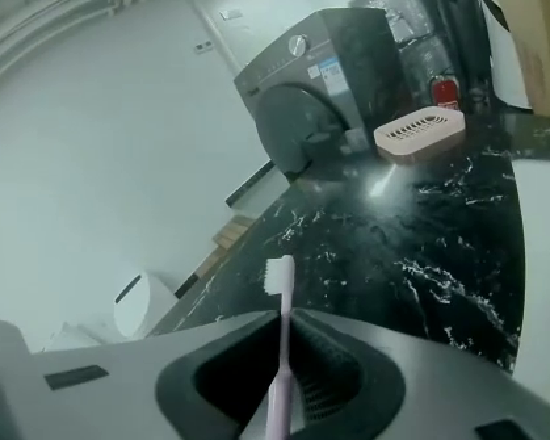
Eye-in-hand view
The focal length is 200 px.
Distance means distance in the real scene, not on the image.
Give an estimate of the distance between the spot at pixel <420, 201> and the spot at pixel <190, 134>. Use a full sentence.
The spot at pixel <420, 201> and the spot at pixel <190, 134> are 1.892 m apart.
Which one is less deep in the scene, the spot at pixel <420, 201> or the spot at pixel <204, 82>? Use a full sentence.
Comparing the spot at pixel <420, 201> and the spot at pixel <204, 82>, the smaller distance from the camera belongs to the spot at pixel <420, 201>.
Is it the spot at pixel <201, 300> or the spot at pixel <113, 193> that's farther from the camera? Use a full sentence.
Between the spot at pixel <201, 300> and the spot at pixel <113, 193>, the more distant from the lens is the spot at pixel <113, 193>.
Of the two, the spot at pixel <328, 263> and the spot at pixel <269, 252>, which one is farther back? Use a full sentence.
Comparing how far the spot at pixel <328, 263> and the spot at pixel <269, 252> are from the camera, the farther is the spot at pixel <269, 252>.
Work out how far the spot at pixel <190, 134> is from the camera's viewpoint. Use a full sentence.
Relative to the camera, the spot at pixel <190, 134> sits at a depth of 1.643 m.
Report the point-to-point distance between the spot at pixel <113, 193> and the spot at pixel <269, 252>. Reply in plain English.
Straight-line distance, the spot at pixel <113, 193> to the spot at pixel <269, 252>: 1.730 m.
